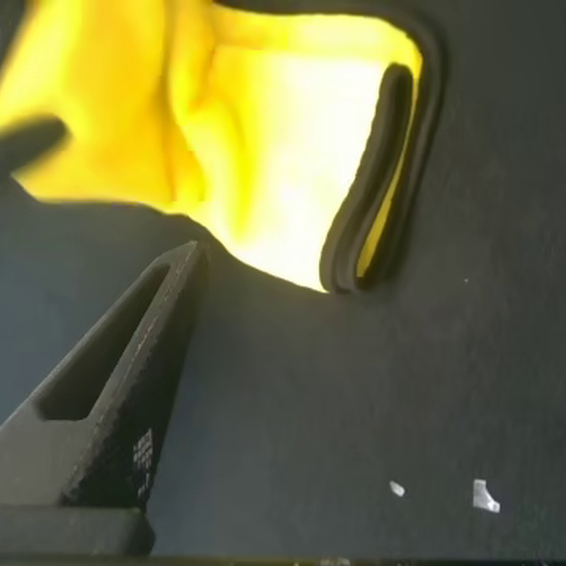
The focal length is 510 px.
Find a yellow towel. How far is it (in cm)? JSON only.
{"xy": [246, 115], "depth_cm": 31.0}
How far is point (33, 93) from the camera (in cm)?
22.8
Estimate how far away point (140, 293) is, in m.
0.100
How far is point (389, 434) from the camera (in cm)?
26.9
